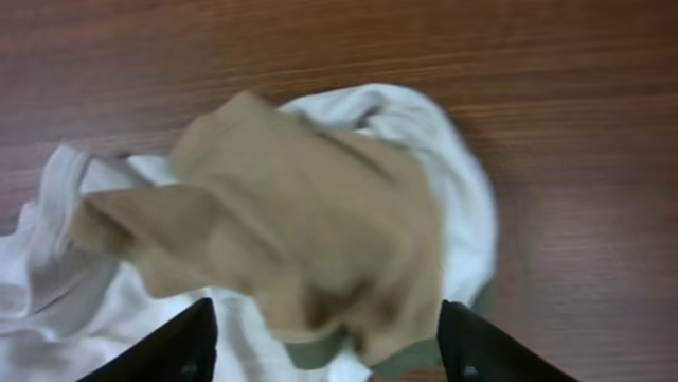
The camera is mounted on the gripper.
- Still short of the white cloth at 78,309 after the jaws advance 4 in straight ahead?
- No
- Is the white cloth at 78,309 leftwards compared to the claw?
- Yes
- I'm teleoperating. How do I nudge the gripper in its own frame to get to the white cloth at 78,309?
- 4.4 in to the left, 1.5 in down and 1.6 in forward
